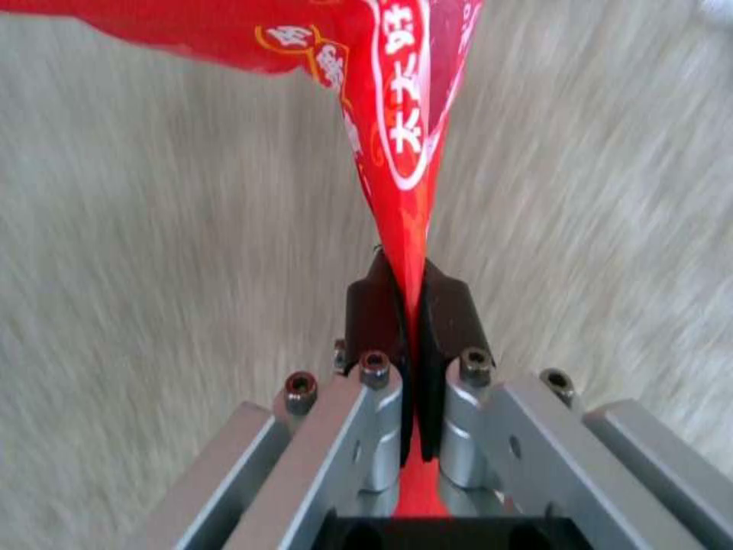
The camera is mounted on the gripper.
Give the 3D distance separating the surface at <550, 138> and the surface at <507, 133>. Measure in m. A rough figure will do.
around 0.02 meters

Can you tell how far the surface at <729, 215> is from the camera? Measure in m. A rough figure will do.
around 0.17 meters

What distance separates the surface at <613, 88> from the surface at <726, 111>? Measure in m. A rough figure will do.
around 0.06 meters

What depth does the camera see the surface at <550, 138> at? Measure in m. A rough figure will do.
around 0.16 meters

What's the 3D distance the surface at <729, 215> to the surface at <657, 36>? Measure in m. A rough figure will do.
around 0.07 meters

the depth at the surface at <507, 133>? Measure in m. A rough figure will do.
around 0.16 meters

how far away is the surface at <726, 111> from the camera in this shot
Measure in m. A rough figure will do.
around 0.17 meters

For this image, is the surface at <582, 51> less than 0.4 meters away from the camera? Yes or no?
yes

